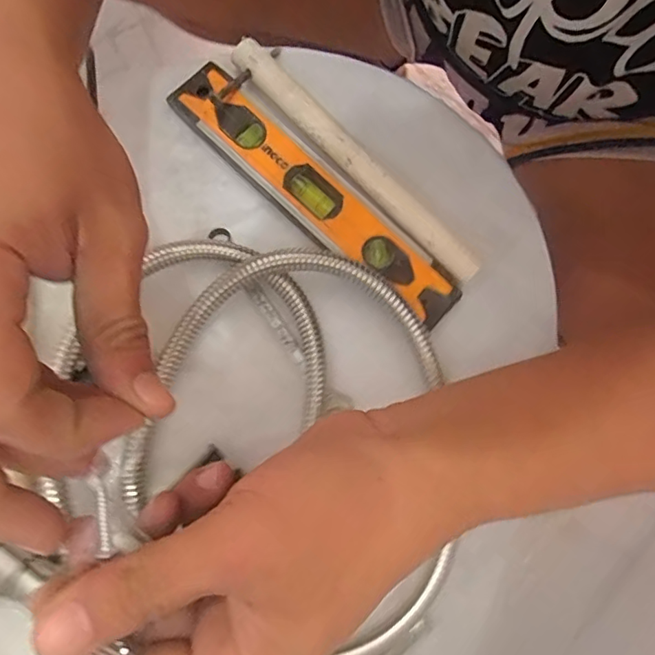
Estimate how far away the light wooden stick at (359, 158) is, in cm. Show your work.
Edges: (237, 44), (472, 278)
True size ≈ 20.6 cm
Size in pixels = sqrt((472 - 237)^2 + (278 - 44)^2) = 332 px
Focal length ≈ 520 px
Distance = focal length * true size / size in pixels = 520 * 20.6 / 332 = 32.3 cm
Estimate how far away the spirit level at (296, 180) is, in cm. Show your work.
Edges: (187, 79), (445, 314)
True size ≈ 21.6 cm
Size in pixels = sqrt((445 - 187)^2 + (314 - 79)^2) = 349 px
Distance = focal length * true size / size in pixels = 520 * 21.6 / 349 = 32.2 cm
